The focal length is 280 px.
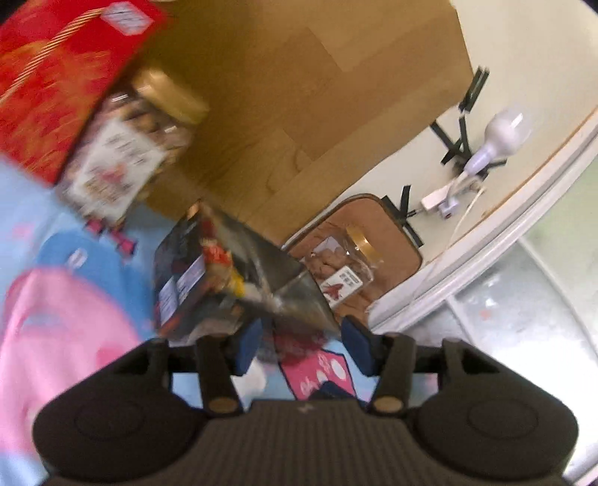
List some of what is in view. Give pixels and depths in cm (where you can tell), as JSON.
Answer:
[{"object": "wooden board", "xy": [299, 94], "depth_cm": 32.4}, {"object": "small red snack packet", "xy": [215, 254], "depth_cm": 21.3}, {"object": "black carton", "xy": [187, 288], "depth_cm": 19.8}, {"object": "red gift box", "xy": [56, 75]}, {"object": "brown tray", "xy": [396, 239], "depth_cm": 57.6}, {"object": "cartoon-print sheet", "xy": [56, 318]}]

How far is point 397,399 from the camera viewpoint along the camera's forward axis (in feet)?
0.21

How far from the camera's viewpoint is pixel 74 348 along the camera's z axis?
0.13 meters

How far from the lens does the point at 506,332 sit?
540mm

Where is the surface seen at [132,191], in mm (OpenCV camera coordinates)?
(-156, -59, 210)

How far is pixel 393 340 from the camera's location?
0.318 feet

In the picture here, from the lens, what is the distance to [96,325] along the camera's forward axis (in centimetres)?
15.8

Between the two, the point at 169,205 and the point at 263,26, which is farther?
the point at 169,205

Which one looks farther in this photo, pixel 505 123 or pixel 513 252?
pixel 513 252

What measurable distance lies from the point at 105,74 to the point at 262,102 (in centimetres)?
21.5

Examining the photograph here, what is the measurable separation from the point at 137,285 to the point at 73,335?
0.09 m

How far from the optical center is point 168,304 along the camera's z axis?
0.687 feet

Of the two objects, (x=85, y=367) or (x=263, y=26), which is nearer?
(x=85, y=367)

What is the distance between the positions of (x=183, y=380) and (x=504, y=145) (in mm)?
547

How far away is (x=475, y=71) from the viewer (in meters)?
0.35

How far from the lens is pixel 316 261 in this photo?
46.6 centimetres

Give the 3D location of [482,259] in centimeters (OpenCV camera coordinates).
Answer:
(46.8, 0.5, 63.8)

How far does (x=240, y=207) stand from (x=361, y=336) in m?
0.36
